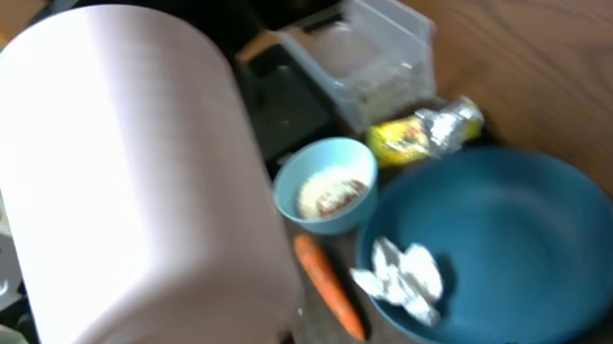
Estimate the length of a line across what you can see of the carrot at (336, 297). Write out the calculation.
True size: about 13.0 cm
Edge pixels: (299, 236), (363, 340)
Size in pixels = sqrt((363 - 299)^2 + (340 - 236)^2) = 122 px
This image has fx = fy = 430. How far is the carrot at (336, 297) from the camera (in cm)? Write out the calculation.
Distance = focal length * true size / size in pixels = 430 * 13.0 / 122 = 45.8 cm
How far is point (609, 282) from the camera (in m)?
0.297
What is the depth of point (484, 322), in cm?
35.5
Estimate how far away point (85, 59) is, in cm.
10.5
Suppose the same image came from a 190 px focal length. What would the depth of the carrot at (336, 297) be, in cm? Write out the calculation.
Distance = focal length * true size / size in pixels = 190 * 13.0 / 122 = 20.2 cm
